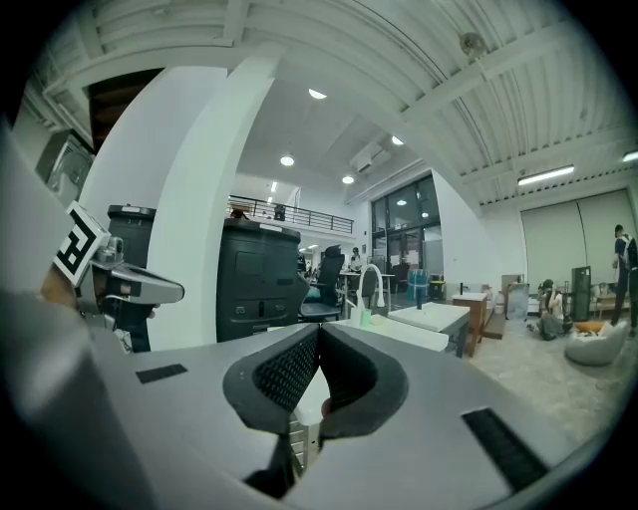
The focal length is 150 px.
Based on this photo, what's the distance between the surface at <405, 201> and the surface at <365, 291>? (Unit: centimeters) Answer: 479 centimetres.
Can you estimate how far the surface at <349, 244> is from the surface at <326, 200>? (Unit: centimeters) Answer: 244 centimetres.
Compare the depth of the surface at <365, 291> and the surface at <395, 245>. Which is farther? Answer: The surface at <395, 245>.
